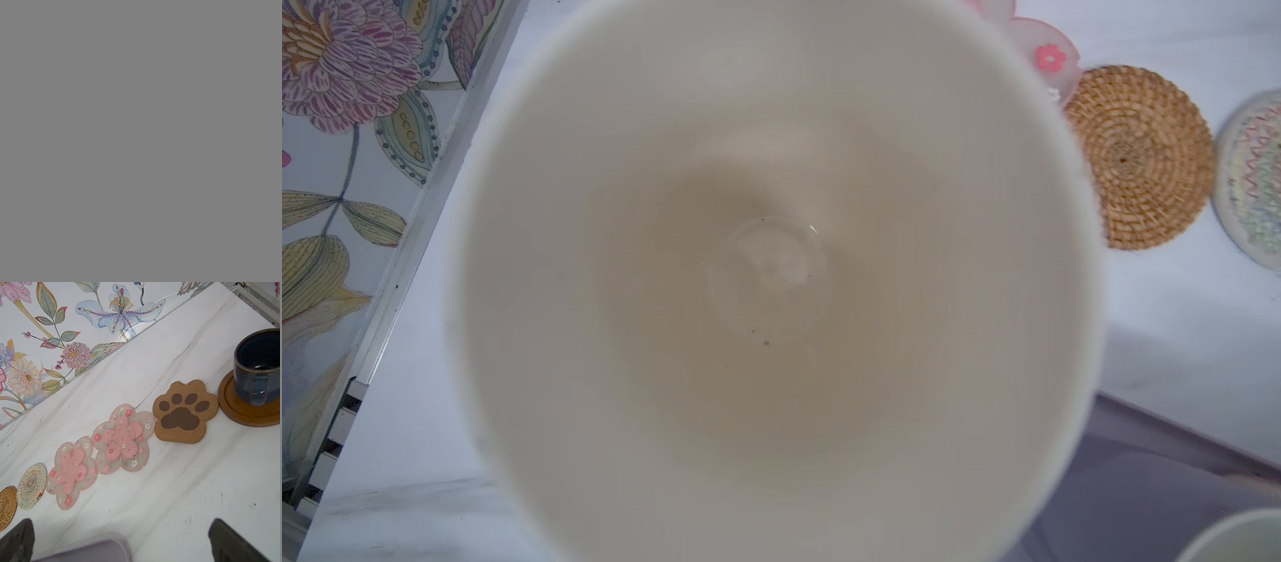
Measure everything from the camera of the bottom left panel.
> So how far away from us is the brown disc coaster seen at (238,415) in this picture in inches?
around 10.8 inches
> quick check: the paw coaster seen at (183,415) left or right of the tool tip
right
> What is the projected distance from the fingertips to the paw coaster seen at (183,415) along the approach direction in inches?
around 9.3 inches
> For the brown disc coaster seen at (238,415), what's the left/right correction for the gripper in inches?
right: 7.3 inches
> How far is the beige woven coaster seen at (32,481) beyond where the jaws currently end, along the gripper axis in inches?
around 11.6 inches
> side-to-side offset of the beige woven coaster seen at (32,481) from fingertips
(Unit: inches)
left: 8.7 inches
